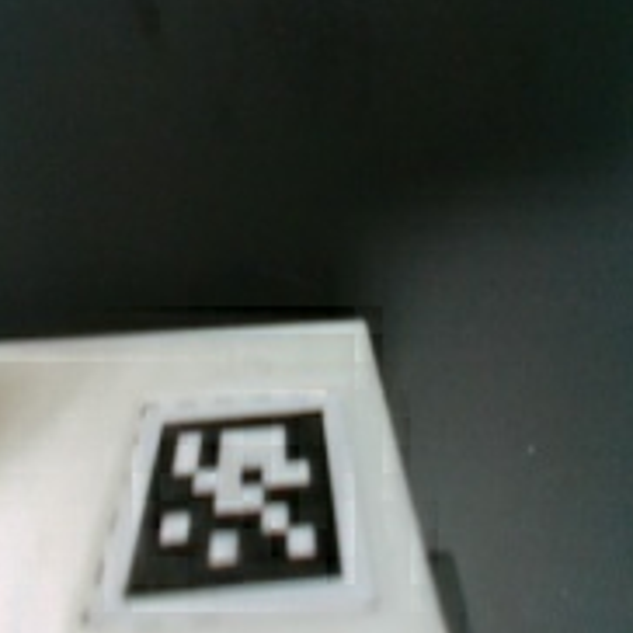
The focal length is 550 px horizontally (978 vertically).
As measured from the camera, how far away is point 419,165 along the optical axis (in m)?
0.094

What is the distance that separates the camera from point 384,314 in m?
0.098

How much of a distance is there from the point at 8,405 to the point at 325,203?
0.051 metres

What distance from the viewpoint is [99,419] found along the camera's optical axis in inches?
2.86

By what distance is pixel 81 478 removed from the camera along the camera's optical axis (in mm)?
65

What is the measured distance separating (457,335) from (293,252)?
3.1 cm

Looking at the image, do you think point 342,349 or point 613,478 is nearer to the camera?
point 342,349

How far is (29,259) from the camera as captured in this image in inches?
3.51

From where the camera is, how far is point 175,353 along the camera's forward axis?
0.273ft

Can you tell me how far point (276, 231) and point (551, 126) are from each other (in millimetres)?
49

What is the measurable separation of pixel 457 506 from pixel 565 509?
0.022m

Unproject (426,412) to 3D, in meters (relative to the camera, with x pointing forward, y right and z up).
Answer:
(0.103, 0.020, -0.010)

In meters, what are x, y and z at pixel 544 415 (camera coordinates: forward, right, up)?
(0.106, 0.043, -0.011)

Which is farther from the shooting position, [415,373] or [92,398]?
[415,373]

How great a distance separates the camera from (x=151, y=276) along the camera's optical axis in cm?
9.2

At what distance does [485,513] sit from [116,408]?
70 millimetres

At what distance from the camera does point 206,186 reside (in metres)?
0.091

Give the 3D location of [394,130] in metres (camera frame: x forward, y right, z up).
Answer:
(0.093, 0.013, 0.018)

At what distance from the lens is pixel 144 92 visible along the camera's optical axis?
3.43 inches

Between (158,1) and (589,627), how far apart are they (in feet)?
0.352
